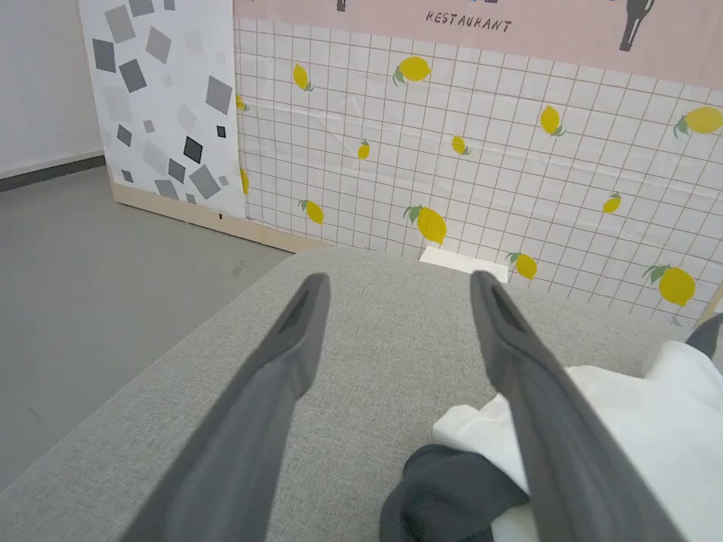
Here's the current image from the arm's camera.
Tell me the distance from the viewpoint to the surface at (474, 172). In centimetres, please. 85.9
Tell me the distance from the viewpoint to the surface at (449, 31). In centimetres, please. 74.5
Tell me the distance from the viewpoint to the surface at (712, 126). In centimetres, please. 64.9
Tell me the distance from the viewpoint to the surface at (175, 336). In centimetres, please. 83.9
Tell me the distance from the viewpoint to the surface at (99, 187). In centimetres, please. 152.2
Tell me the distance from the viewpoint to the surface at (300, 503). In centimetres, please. 21.0
